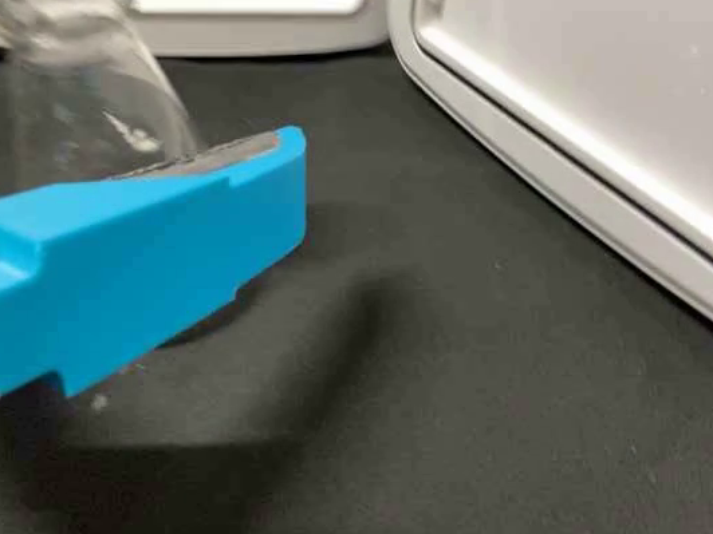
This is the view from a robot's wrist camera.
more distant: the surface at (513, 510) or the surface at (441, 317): the surface at (441, 317)
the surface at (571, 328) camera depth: 22 centimetres
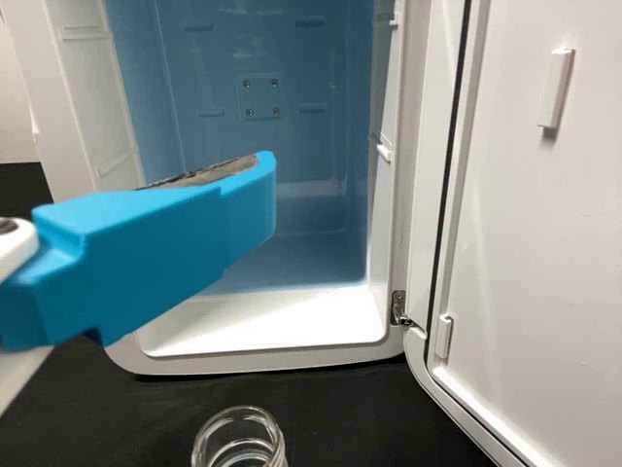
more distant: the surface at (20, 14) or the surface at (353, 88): the surface at (353, 88)
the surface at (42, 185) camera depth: 83 centimetres
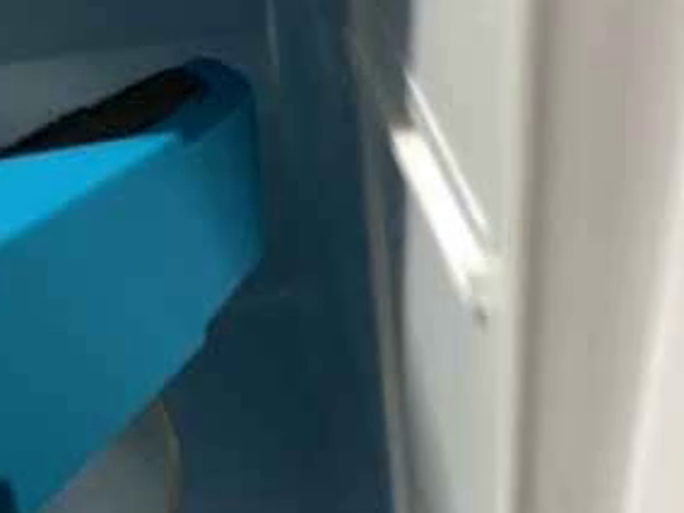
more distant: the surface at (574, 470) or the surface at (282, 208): the surface at (282, 208)
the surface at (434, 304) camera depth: 16 centimetres
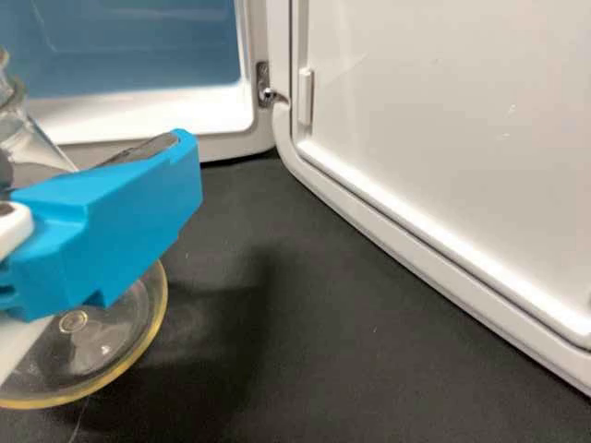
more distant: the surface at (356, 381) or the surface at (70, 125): the surface at (70, 125)
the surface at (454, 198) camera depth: 19 centimetres
